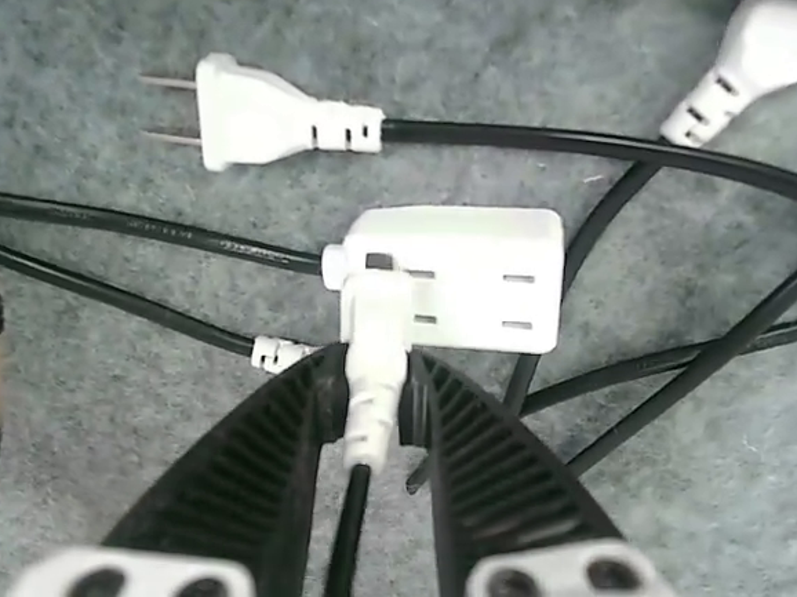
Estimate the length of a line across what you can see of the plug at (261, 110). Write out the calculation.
Real size ~ 2.0 cm
Endpoints: (257, 69), (268, 161)
Size in the image = sqrt((268 - 257)**2 + (161 - 69)**2) = 93 px
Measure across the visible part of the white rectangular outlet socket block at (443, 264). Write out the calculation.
Real size ~ 3.4 cm
Endpoints: (439, 347), (446, 208)
Size in the image = sqrt((446 - 439)**2 + (347 - 208)**2) = 139 px
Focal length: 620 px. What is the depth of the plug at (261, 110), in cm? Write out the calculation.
Depth = focal length * real size / size in the image = 620 * 2.0 / 93 = 13.3 cm
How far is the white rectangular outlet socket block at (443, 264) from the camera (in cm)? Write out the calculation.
Depth = focal length * real size / size in the image = 620 * 3.4 / 139 = 15.2 cm
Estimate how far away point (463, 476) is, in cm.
9.5
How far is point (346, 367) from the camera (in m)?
0.125
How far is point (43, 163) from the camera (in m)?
0.154
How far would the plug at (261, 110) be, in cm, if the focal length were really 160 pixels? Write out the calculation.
Depth = focal length * real size / size in the image = 160 * 2.0 / 93 = 3.4 cm
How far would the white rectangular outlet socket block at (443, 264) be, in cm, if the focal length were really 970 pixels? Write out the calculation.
Depth = focal length * real size / size in the image = 970 * 3.4 / 139 = 23.7 cm
